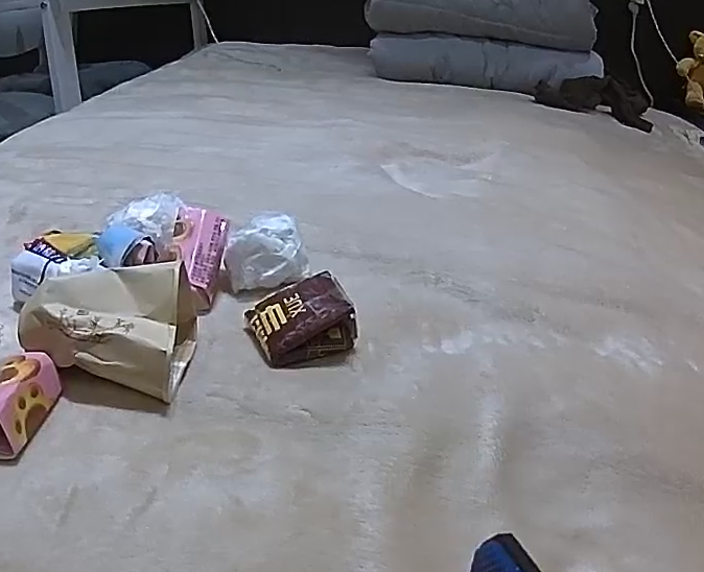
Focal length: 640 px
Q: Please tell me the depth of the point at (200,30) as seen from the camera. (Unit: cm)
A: 191.5 centimeters.
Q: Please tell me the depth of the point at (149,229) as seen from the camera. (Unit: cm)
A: 41.4 centimeters.
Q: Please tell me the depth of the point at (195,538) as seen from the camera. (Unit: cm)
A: 24.2 centimeters.
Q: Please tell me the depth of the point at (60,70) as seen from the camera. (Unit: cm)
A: 113.5 centimeters.
